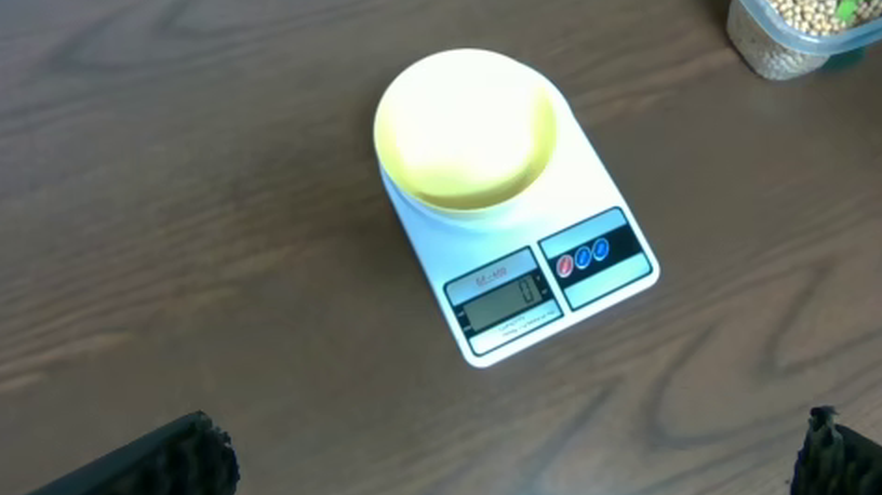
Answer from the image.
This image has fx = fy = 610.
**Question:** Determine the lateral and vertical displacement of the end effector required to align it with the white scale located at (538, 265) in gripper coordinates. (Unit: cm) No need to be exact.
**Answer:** 1 cm to the right, 13 cm down

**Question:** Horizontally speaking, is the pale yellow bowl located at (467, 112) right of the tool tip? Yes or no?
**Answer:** no

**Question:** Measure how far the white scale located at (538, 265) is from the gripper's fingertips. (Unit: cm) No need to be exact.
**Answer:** 33 cm

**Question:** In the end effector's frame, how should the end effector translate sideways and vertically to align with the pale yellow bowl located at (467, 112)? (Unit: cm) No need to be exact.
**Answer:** 4 cm to the left, 3 cm down

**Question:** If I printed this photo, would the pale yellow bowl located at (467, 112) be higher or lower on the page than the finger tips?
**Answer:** higher

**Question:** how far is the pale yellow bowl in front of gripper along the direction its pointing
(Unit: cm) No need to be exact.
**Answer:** 36 cm

